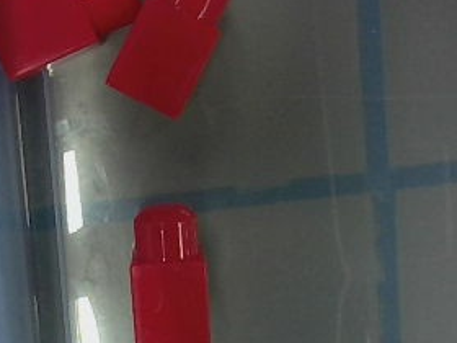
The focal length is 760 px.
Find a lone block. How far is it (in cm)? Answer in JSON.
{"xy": [170, 280], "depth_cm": 29.9}
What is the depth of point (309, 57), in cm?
31.8
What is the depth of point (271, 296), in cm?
34.1
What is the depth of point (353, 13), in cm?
31.4
